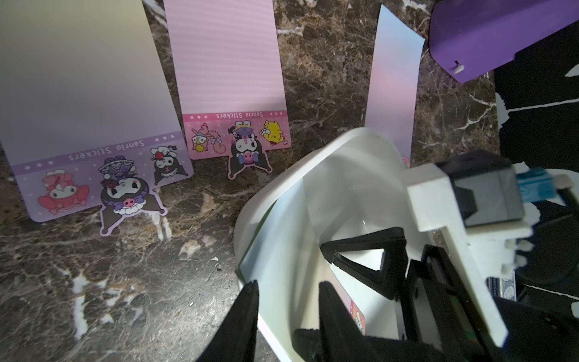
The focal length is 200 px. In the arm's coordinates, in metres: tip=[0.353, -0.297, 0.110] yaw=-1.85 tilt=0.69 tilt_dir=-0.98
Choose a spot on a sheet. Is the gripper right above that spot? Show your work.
Sheet: pixel (399, 43)
Where the gripper would land: (262, 268)
Error right in the image ≈ 0.224 m
Error up in the image ≈ 0.228 m
Image right, in the arm's axes = (cos(yaw), sin(yaw)) = (cos(-1.85), sin(-1.85)) = (-0.276, -0.961)
Image up, in the arm's axes = (-sin(yaw), cos(yaw)) = (0.961, -0.276)
Move = error right · image right + error up · image up = 0.224 · (-0.276, -0.961) + 0.228 · (0.961, -0.276) = (0.157, -0.278) m
Target = tip + move = (0.353, -0.297) + (0.157, -0.278) = (0.510, -0.575) m
Distance to move = √(0.157² + (-0.278)²) = 0.319 m
Lined up (within 0.02 m)? 0.319 ≥ 0.02, so no
